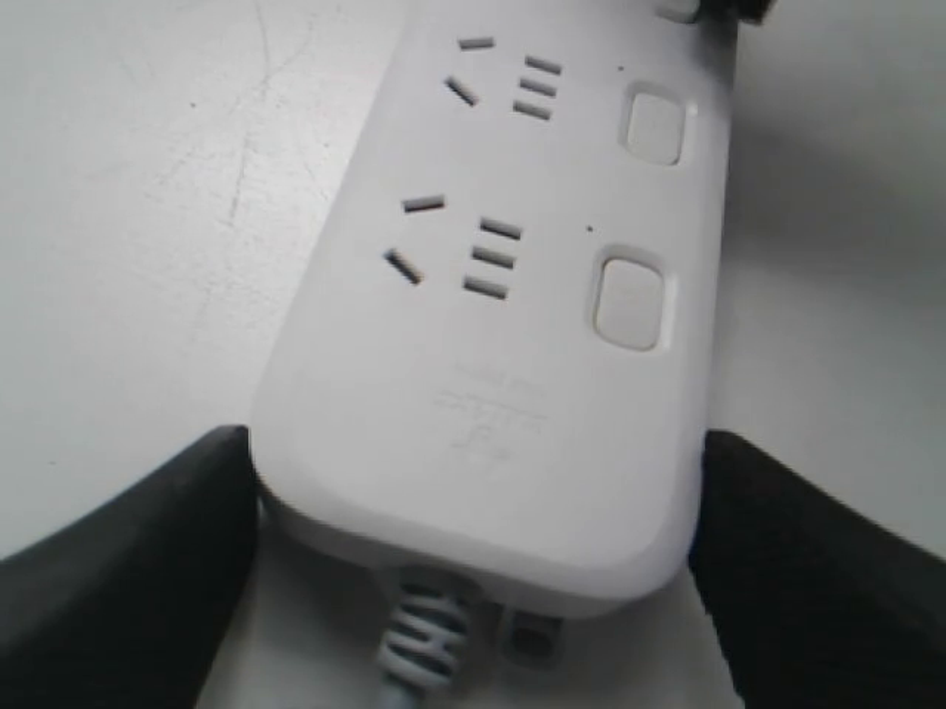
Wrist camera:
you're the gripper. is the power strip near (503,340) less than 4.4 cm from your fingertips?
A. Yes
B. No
A. Yes
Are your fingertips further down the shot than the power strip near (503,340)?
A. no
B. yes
B. yes
